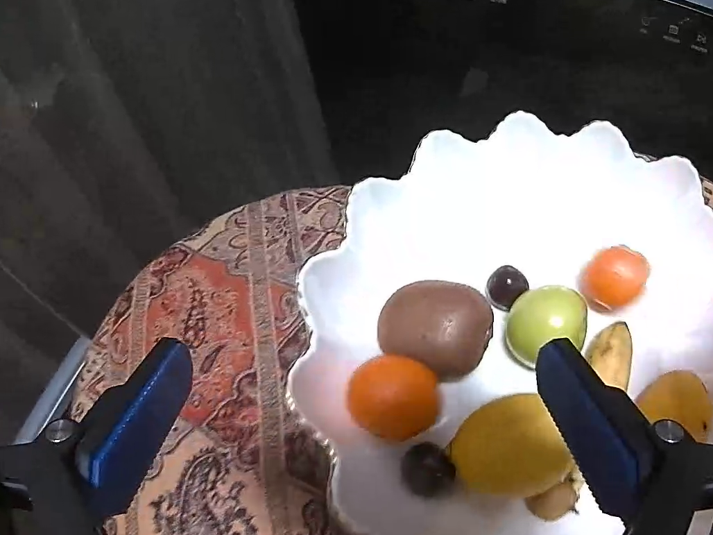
[request] In relation to the green apple, is the white scalloped bowl at x=709, y=229 right or left in the image?
[reply] right
[request] Which way does the patterned cloth at x=231, y=305 need to move relative to the camera to reach the dark grape, farther or closer?
[reply] closer
[request] Please say which way the lemon must be moved horizontally for it to be centred in this photo.
[reply] left
[request] From the camera's point of view, does the patterned cloth at x=231, y=305 need to move closer or farther to get to the green apple?
[reply] closer
